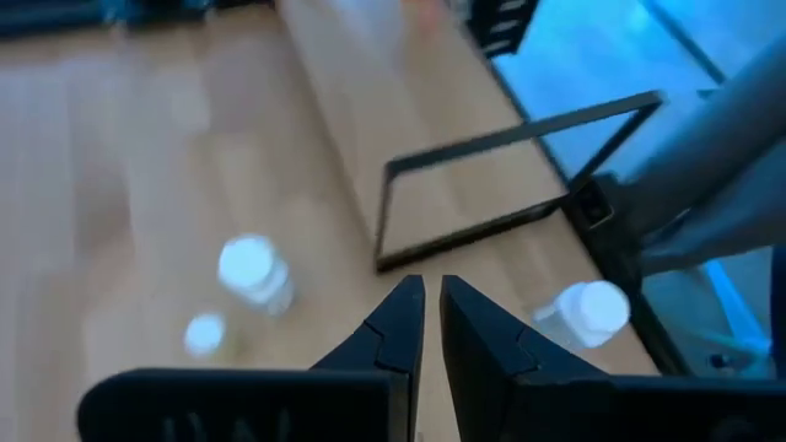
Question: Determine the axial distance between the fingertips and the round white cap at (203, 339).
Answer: 14.6 centimetres

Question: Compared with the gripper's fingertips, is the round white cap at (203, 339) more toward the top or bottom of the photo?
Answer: bottom

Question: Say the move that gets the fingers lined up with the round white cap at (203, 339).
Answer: 15.2 centimetres left and 12.3 centimetres down

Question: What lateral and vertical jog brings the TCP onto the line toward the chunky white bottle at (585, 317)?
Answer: 13.5 centimetres right and 11.7 centimetres down

